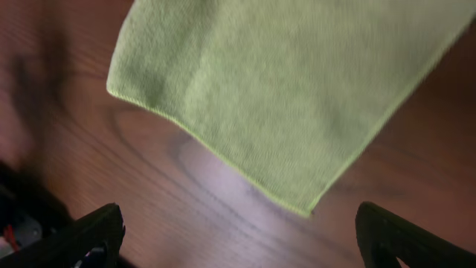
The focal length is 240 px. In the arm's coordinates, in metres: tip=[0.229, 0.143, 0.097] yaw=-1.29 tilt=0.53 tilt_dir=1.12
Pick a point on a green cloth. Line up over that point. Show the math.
Green cloth: at (281, 77)
Going straight down, the gripper lands at: (290, 166)
Gap right in the picture ≈ -0.008 m
Gap up in the picture ≈ 0.072 m
Picture right, in the arm's axes = (cos(yaw), sin(yaw)) = (cos(-1.29), sin(-1.29)) = (0.277, -0.961)
Picture up, in the arm's axes = (-sin(yaw), cos(yaw)) = (0.961, 0.277)
Move = gap right * picture right + gap up * picture up = -0.008 * (0.277, -0.961) + 0.072 * (0.961, 0.277) = (0.067, 0.028) m
New position = tip + move = (0.229, 0.143) + (0.067, 0.028) = (0.296, 0.171) m
Distance to move = sqrt(0.067^2 + 0.028^2) = 0.073 m
Lined up already (within 0.02 m)? 0.073 >= 0.02, so no
